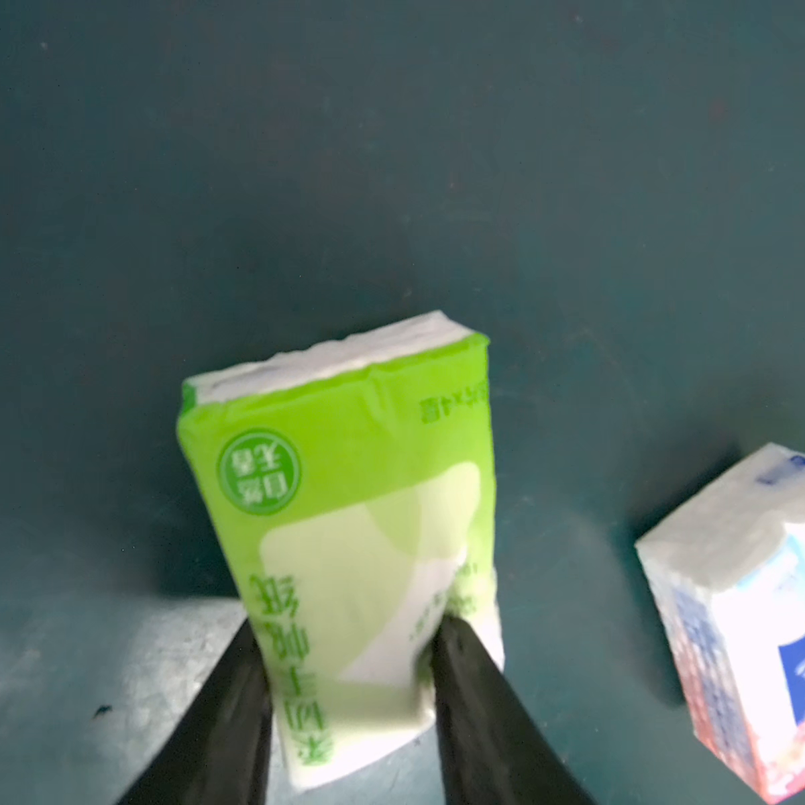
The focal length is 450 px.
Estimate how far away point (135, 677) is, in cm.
9.9
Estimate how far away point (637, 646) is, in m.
0.133
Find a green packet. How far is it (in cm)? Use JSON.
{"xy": [339, 443], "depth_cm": 7.0}
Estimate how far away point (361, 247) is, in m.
0.095
